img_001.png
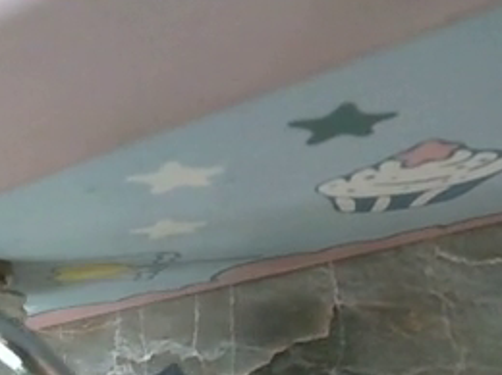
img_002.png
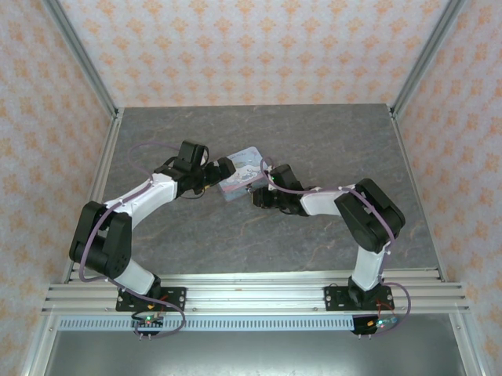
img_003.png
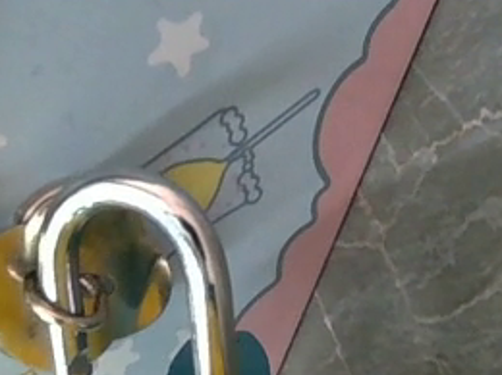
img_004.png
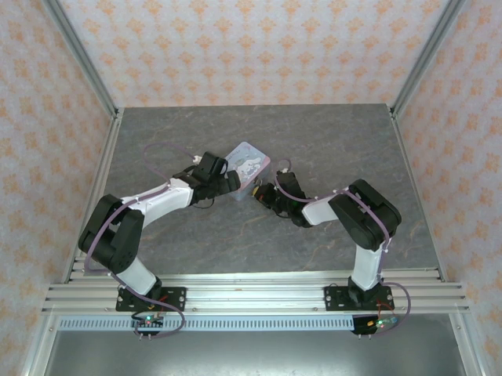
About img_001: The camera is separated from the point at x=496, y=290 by 3.5 inches.
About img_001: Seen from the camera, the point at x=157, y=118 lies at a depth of 1.8 inches.
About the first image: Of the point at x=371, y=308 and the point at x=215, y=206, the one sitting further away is the point at x=371, y=308.
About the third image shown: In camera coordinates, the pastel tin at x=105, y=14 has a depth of 2.9 inches.
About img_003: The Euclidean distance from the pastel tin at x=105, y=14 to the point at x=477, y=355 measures 2.2 inches.
